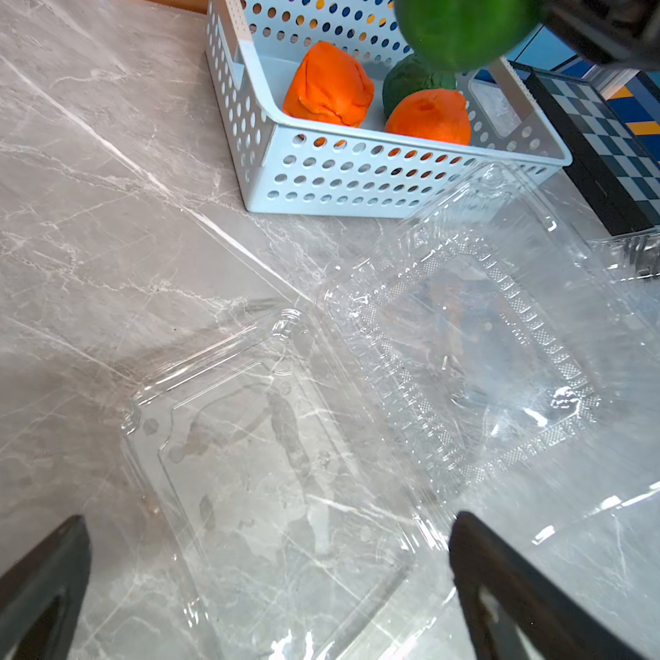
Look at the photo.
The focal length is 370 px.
> Along the gripper's axis, how far is the green fruit at <411, 76> ahead of the jaws, in cm?
around 35.9 cm
> the orange at <330, 90> less than 20 cm from the end effector fingertips
True or false?
false
> Find the left/right offset of the green fruit at <411, 76> relative to the tips of the gripper. Answer in cm.
right by 13.2 cm
